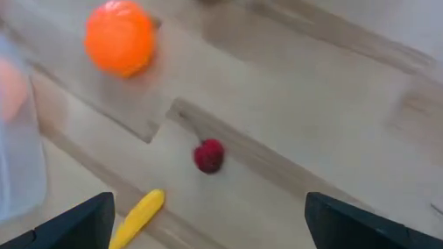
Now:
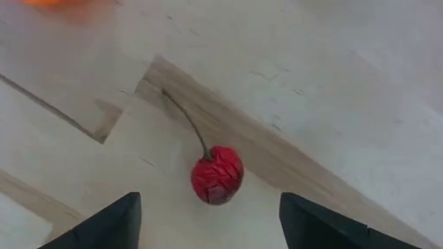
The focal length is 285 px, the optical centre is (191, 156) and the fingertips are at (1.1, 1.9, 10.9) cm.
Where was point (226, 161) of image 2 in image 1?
[211, 146]
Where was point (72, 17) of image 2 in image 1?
[137, 81]
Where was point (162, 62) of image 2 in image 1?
[180, 99]
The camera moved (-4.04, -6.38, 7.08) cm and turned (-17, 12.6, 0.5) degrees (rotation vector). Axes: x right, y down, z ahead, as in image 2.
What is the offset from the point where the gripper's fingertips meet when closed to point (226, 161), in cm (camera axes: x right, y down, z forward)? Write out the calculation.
Same point in image 1: (211, 146)
Lens distortion: small
With the camera's turn undone = (211, 146) rotated by (17, -12.6, -0.5) degrees = (146, 57)
Disparity in y = 57 - 161 = -104 px
Pixels from centre = 57 - 156 = -99 px
Depth = (focal length * move down - pixels from centre * move ahead) / disparity = (285 * (-6.38) - (-99) * 7.08) / (-104) = (-1818.3 - (-700.92)) / (-104) = -1117.38 / (-104) = 10.7 cm
Right of the camera = (x - centre x) * depth / focal length = (226 - 191) * 10.7 / 285 = 1.3 cm
Down from the camera = (y - centre y) * depth / focal length = (161 - 156) * 10.7 / 285 = 0.2 cm
Offset = (right, down, depth) - fingertips = (1.3, 0.2, 10.7) - (1.1, 1.9, 10.9) = (0.2, -1.7, -0.2) cm
Would the fingertips close on that exact spot? maybe
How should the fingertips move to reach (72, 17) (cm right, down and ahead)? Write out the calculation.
Same point in image 1: (137, 81)
Lens distortion: small
With the camera's turn undone = (137, 81) rotated by (17, -12.6, -0.5) degrees = (53, -30)
Disparity in y = -30 - 17 = -47 px
Pixels from centre = -30 - 156 = -186 px
Depth = (focal length * move down - pixels from centre * move ahead) / disparity = (285 * (-6.38) - (-186) * 7.08) / (-47) = (-1818.3 - (-1316.88)) / (-47) = -501.42 / (-47) = 10.7 cm
Right of the camera = (x - centre x) * depth / focal length = (72 - 191) * 10.7 / 285 = -4.5 cm
Down from the camera = (y - centre y) * depth / focal length = (17 - 156) * 10.7 / 285 = -5.2 cm
Offset = (right, down, depth) - fingertips = (-4.5, -5.2, 10.7) - (1.1, 1.9, 10.9) = (-5.6, -7.1, -0.2) cm
Would the fingertips close on that exact spot? no
